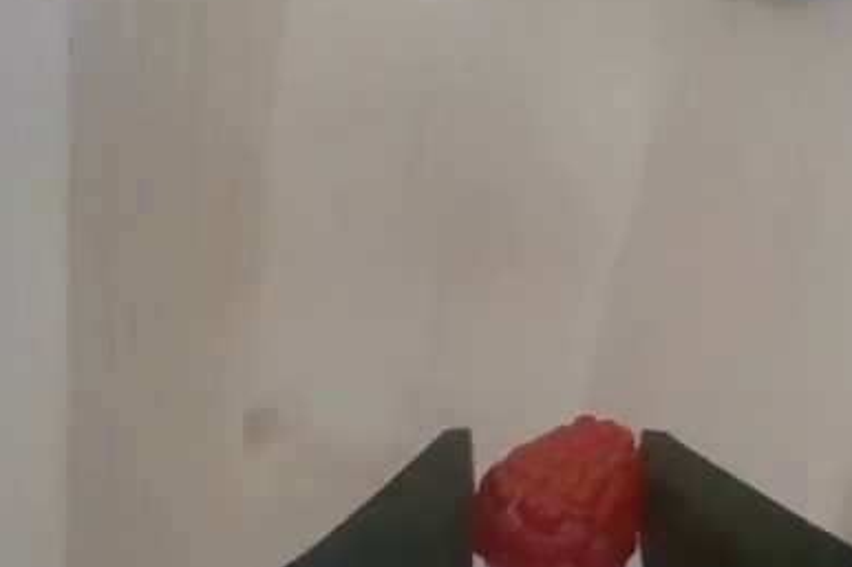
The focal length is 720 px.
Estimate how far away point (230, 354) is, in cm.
19.0
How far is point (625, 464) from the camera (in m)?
0.097
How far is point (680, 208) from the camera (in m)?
0.192
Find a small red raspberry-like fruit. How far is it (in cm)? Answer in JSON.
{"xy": [557, 508], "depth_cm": 9.1}
